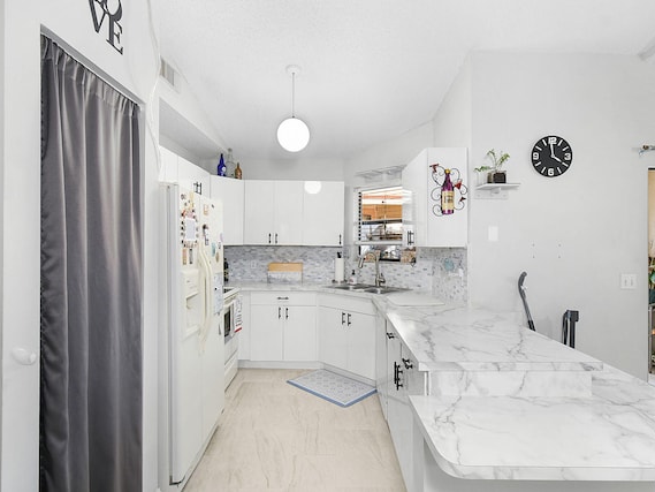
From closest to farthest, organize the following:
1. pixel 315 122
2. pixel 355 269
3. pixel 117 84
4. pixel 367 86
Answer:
pixel 117 84 → pixel 367 86 → pixel 315 122 → pixel 355 269

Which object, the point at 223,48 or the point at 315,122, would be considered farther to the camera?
the point at 315,122

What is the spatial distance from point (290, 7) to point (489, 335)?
89.5 inches

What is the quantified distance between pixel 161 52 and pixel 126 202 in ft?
5.49

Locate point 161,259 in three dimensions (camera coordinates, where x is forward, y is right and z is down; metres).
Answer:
(2.03, -0.90, 0.07)

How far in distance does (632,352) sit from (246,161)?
4.30 meters

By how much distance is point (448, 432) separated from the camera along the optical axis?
114cm

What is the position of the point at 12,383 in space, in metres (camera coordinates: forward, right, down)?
(1.08, -0.90, 0.39)

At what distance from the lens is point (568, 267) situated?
2712mm

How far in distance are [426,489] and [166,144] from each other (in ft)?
11.5

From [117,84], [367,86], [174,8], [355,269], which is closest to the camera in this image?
[117,84]

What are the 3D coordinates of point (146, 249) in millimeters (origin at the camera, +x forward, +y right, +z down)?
(1913, -920, 18)

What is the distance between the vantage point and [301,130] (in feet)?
9.43

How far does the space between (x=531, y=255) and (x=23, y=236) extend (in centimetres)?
290

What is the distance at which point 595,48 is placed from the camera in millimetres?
2613

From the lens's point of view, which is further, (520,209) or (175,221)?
(520,209)

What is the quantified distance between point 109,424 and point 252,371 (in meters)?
2.56

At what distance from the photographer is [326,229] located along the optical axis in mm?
4372

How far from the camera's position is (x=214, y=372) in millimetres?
2624

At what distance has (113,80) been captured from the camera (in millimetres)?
1601

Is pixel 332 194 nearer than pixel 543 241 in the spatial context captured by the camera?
No

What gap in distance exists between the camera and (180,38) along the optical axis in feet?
8.79

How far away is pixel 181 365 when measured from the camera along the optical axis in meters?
2.08
